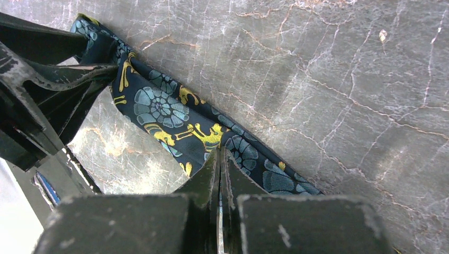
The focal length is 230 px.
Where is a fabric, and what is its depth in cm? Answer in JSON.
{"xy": [190, 128], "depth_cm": 16.0}
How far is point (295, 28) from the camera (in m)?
0.132
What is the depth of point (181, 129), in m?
0.163
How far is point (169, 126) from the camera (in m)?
0.168
